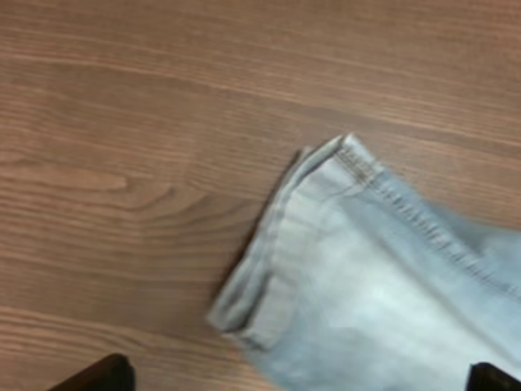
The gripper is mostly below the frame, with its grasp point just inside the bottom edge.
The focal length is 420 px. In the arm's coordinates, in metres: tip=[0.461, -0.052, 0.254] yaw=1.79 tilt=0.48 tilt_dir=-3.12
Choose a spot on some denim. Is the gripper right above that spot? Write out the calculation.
Denim: pixel (385, 293)
Where the gripper would land: (270, 276)
Offset right in the picture: about 0.099 m
Offset up in the picture: about -0.016 m
Picture right, in the arm's axes = (cos(yaw), sin(yaw)) = (cos(1.79), sin(1.79)) = (-0.217, 0.976)
Picture up, in the arm's axes = (-sin(yaw), cos(yaw)) = (-0.976, -0.217)
Move = offset right * picture right + offset up * picture up = 0.099 * (-0.217, 0.976) + (-0.016) * (-0.976, -0.217) = (-0.006, 0.100) m
New position = tip + move = (0.461, -0.052) + (-0.006, 0.100) = (0.455, 0.048) m
Length of the move = sqrt((-0.006)^2 + 0.100^2) = 0.100 m
Lined up (within 0.02 m)? 0.100 >= 0.02, so no
